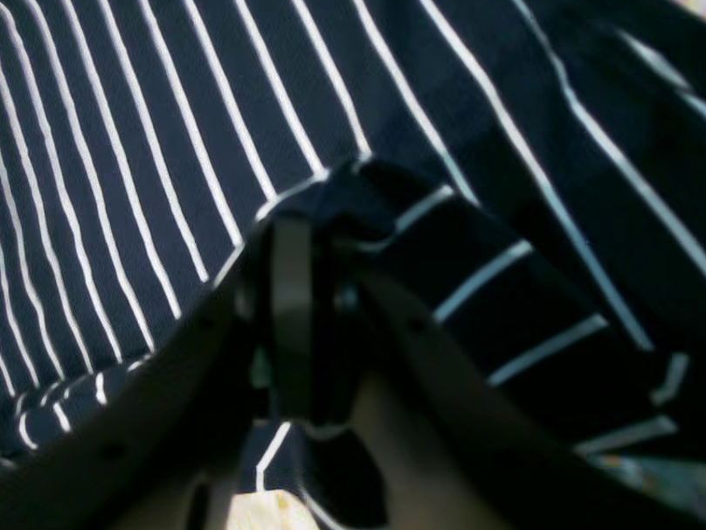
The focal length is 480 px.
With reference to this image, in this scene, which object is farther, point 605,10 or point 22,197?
point 22,197

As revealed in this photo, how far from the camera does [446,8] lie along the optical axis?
203 mm

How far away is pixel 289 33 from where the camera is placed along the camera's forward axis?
0.230 metres

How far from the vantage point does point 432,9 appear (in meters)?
0.205

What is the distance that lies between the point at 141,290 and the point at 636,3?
0.253m

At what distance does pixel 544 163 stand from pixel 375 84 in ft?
0.257

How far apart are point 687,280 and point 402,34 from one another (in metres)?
0.142

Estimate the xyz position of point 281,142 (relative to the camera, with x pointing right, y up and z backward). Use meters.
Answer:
(-0.035, 0.058, -0.228)

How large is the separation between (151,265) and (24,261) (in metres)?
0.117

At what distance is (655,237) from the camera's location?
17.0 cm

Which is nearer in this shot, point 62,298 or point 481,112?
point 481,112

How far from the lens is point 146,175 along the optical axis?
26.1cm

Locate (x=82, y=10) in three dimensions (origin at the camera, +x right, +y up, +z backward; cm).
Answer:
(-17.0, 15.9, -28.9)

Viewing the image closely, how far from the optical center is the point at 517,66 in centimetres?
19.1

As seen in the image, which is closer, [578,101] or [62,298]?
[578,101]

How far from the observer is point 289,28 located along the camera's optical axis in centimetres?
23.1

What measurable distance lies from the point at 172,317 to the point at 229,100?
11.7 cm

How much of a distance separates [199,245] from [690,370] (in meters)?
0.208

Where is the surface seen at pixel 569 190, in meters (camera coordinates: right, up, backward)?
(0.077, 0.027, -0.181)

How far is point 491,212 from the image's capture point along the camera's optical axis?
0.615ft

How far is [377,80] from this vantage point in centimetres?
21.2
